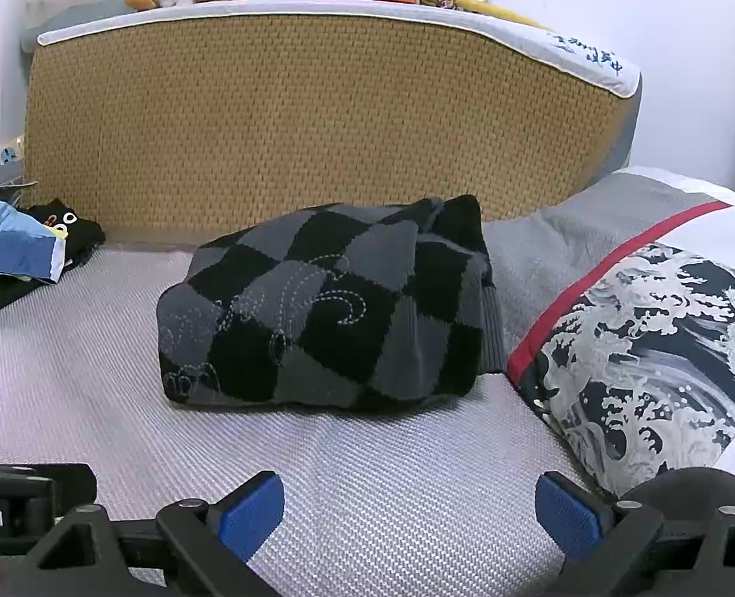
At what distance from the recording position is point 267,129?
746 millimetres

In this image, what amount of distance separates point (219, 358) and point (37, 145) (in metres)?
0.77

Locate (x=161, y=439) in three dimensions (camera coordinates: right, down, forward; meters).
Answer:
(-0.168, 0.107, 0.340)

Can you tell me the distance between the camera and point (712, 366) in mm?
268

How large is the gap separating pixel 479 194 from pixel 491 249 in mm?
213

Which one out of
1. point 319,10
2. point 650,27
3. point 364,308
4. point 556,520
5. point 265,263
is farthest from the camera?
point 650,27

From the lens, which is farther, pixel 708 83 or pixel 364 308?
pixel 708 83

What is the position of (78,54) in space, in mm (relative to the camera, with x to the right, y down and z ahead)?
(-557, -492, 687)

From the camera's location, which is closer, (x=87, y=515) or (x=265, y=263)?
(x=87, y=515)

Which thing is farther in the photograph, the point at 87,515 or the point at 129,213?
the point at 129,213

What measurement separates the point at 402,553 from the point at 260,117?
0.70m

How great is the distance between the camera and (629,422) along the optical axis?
11.38 inches

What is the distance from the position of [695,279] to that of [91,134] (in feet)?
3.12

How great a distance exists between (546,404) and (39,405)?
0.48 meters

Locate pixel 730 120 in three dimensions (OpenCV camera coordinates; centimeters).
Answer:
(88.8, -50.0, 86.1)

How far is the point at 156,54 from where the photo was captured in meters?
0.70

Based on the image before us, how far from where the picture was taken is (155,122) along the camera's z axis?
0.74 meters

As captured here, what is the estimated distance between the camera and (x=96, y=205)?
783mm

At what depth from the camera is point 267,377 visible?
0.37 metres

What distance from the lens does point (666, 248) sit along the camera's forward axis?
0.41m

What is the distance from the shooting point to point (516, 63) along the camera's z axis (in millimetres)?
708

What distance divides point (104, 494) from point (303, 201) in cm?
58.4

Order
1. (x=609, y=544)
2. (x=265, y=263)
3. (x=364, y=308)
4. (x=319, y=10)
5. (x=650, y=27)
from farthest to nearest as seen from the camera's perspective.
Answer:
(x=650, y=27) → (x=319, y=10) → (x=265, y=263) → (x=364, y=308) → (x=609, y=544)
